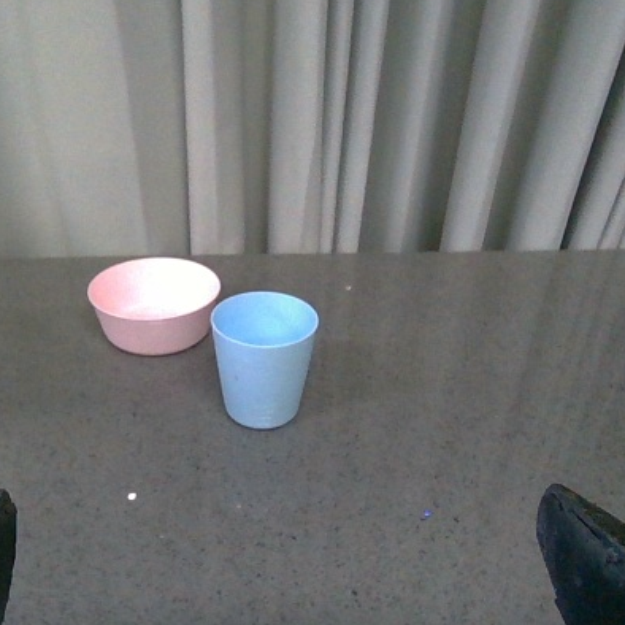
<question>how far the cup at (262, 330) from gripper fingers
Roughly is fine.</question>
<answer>That's about 400 millimeters.</answer>
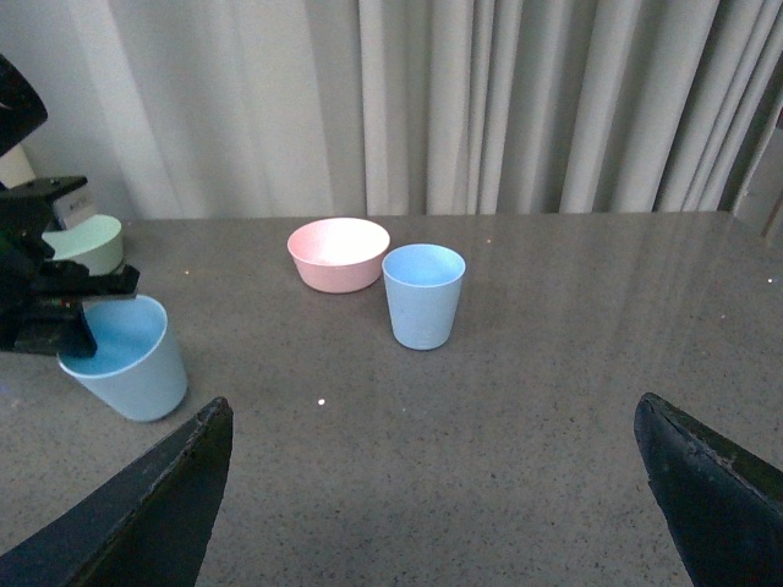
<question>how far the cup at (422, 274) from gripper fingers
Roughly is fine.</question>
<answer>That's about 400 millimeters.</answer>
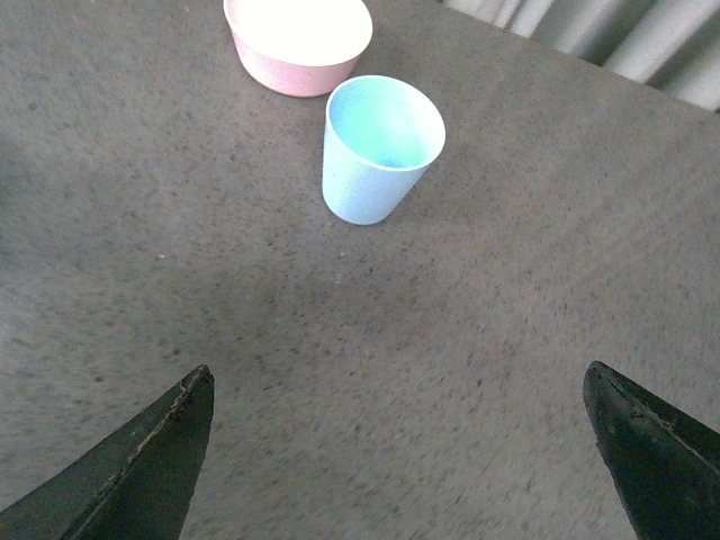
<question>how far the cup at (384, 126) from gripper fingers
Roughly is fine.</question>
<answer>That's about 255 millimeters.</answer>
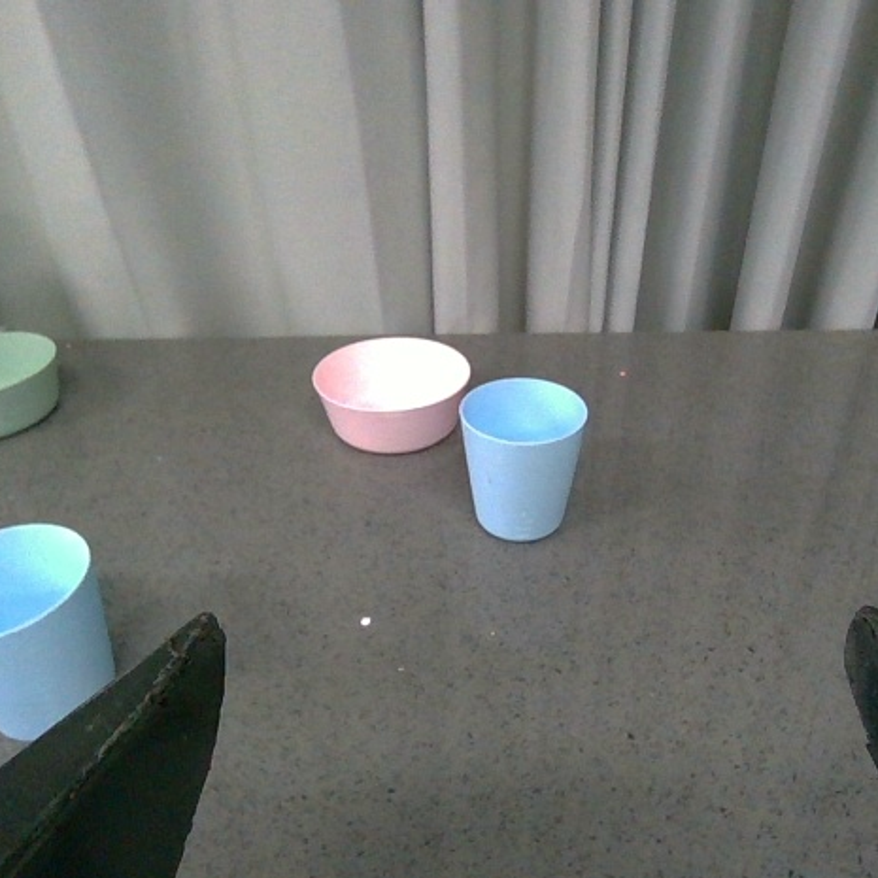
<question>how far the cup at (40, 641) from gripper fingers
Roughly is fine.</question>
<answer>That's about 300 millimeters.</answer>
